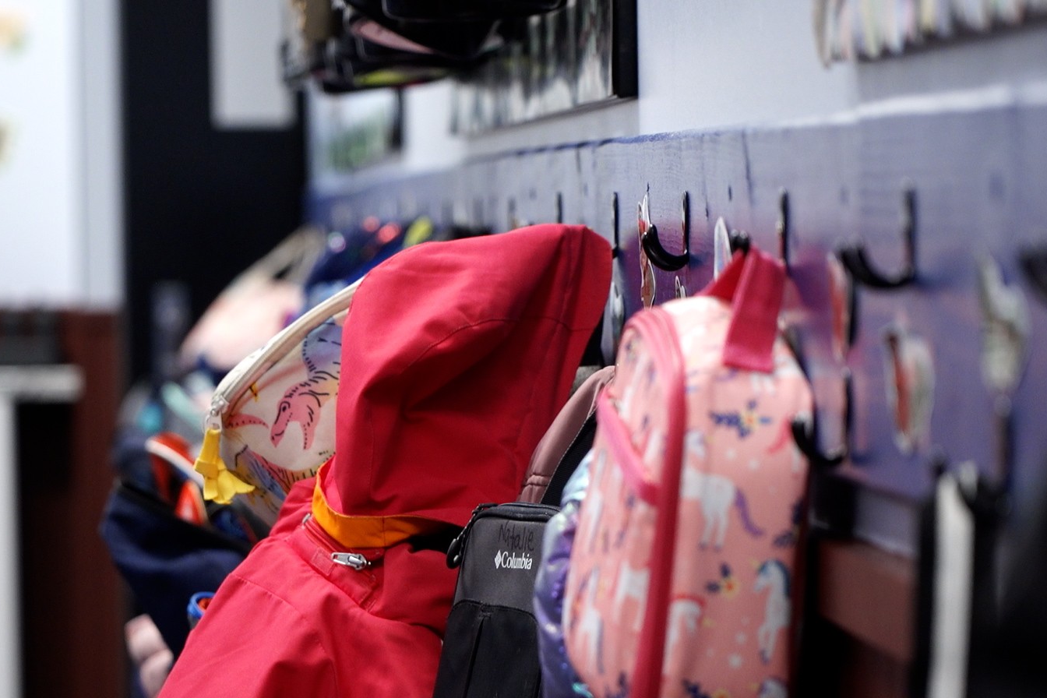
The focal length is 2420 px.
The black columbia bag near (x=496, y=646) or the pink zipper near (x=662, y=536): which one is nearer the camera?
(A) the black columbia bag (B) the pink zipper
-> B
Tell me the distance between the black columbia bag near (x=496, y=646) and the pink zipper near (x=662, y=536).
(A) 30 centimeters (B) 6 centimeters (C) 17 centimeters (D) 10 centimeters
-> A
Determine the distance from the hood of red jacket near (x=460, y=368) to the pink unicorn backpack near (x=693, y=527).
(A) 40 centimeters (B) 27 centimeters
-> A
